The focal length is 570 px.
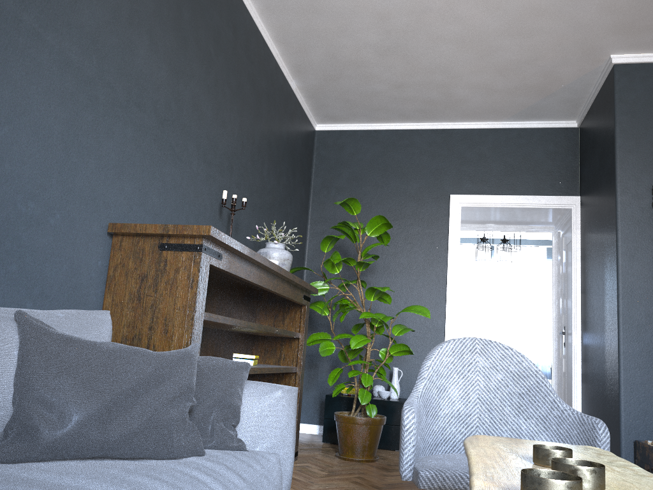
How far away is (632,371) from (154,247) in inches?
124

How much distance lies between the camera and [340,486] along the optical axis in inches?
123

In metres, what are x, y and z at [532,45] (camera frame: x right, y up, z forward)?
(1.48, 1.49, 4.06)

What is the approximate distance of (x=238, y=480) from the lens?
4.66 feet

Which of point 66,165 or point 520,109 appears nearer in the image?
point 66,165

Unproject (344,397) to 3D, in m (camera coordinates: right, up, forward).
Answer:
(0.14, -1.18, 4.66)

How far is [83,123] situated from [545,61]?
11.3ft

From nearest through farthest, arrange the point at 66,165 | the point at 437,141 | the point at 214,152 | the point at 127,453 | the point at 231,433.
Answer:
1. the point at 127,453
2. the point at 231,433
3. the point at 66,165
4. the point at 214,152
5. the point at 437,141

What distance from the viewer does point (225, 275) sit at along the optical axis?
11.2 feet

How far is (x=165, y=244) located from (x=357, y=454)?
7.66 ft

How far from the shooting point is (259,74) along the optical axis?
407 centimetres

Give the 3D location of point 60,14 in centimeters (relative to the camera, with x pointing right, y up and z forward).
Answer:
(-95, 85, 202)

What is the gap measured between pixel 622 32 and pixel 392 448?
3451 millimetres

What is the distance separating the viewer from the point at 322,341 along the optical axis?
4.47m

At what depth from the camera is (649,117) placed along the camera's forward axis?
400cm

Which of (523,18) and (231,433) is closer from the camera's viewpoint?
(231,433)

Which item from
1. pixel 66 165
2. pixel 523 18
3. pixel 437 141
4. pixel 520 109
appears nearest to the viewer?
pixel 66 165

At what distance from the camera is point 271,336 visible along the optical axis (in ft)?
13.1

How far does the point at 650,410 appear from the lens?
365 centimetres

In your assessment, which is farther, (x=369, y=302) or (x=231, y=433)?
(x=369, y=302)

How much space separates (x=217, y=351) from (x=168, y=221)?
94cm

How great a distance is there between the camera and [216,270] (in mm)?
3209

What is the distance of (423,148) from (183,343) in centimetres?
386
